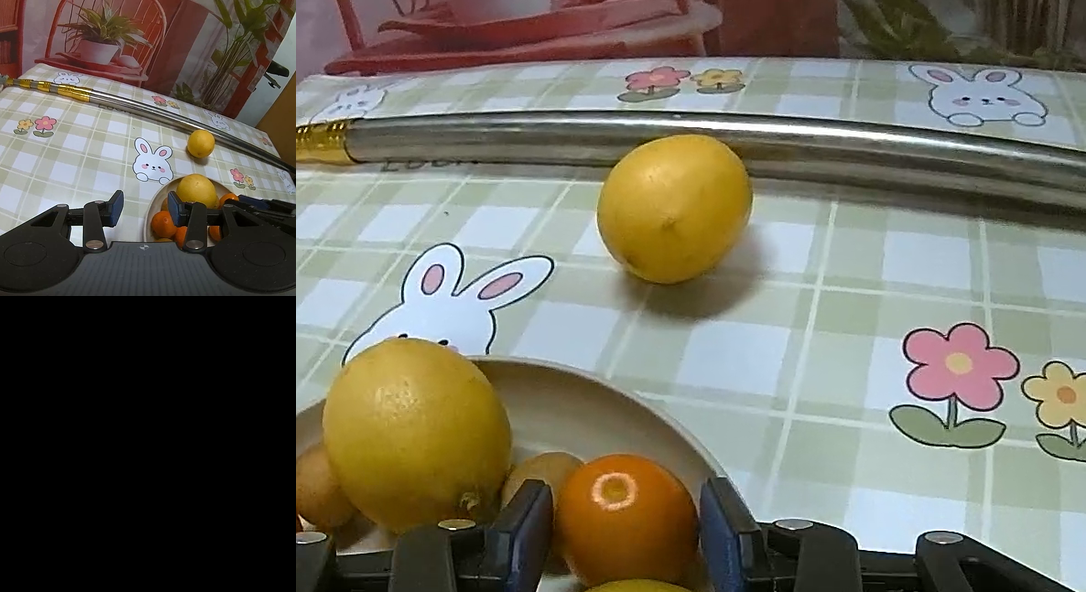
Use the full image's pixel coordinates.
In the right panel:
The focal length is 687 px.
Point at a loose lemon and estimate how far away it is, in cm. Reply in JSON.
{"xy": [675, 208], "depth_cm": 23.6}
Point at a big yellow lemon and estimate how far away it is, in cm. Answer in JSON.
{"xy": [417, 432], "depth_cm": 17.0}
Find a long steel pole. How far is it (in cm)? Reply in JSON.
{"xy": [887, 157], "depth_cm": 26.8}
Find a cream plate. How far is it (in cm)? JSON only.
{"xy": [603, 393], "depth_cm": 19.9}
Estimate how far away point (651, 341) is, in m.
0.250
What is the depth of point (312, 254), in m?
0.344
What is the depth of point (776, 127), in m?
0.288
